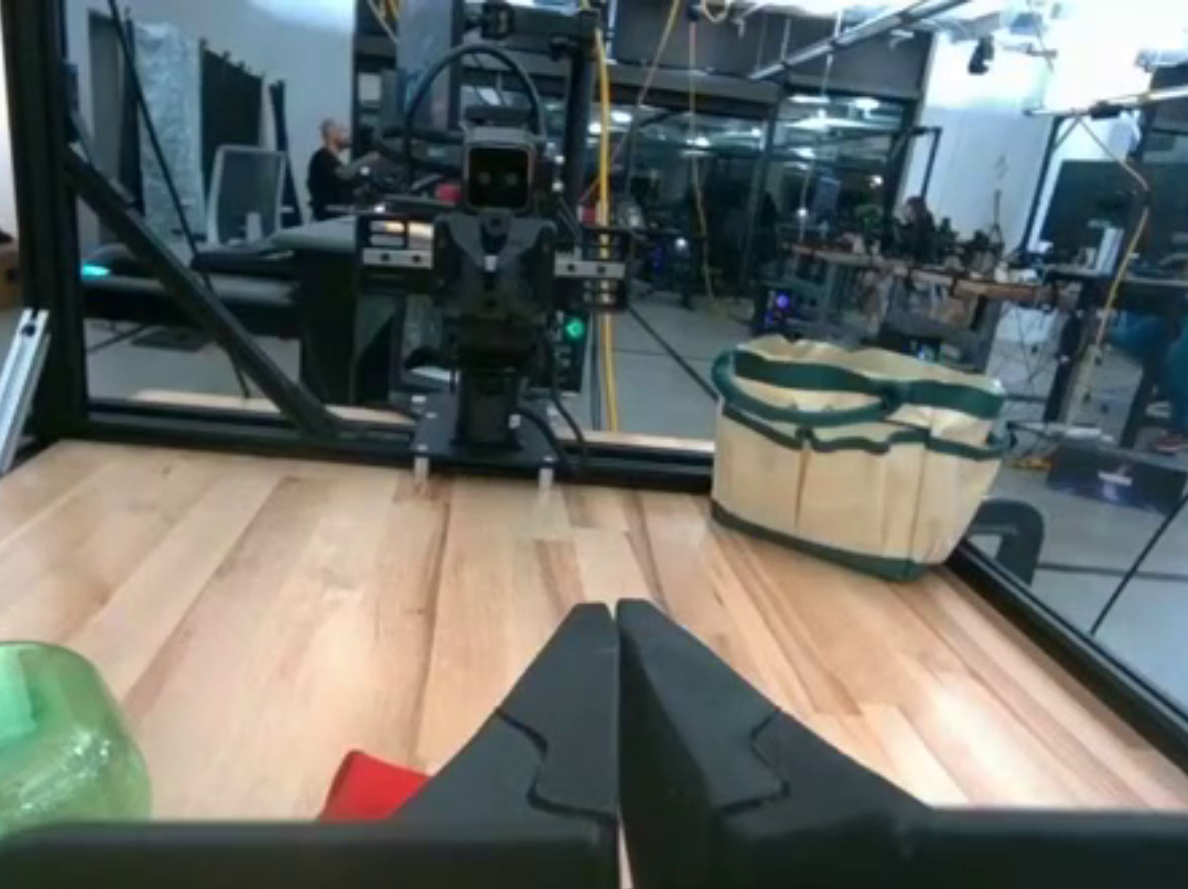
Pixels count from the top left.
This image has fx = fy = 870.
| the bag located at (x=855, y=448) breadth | 19.7 centimetres. |
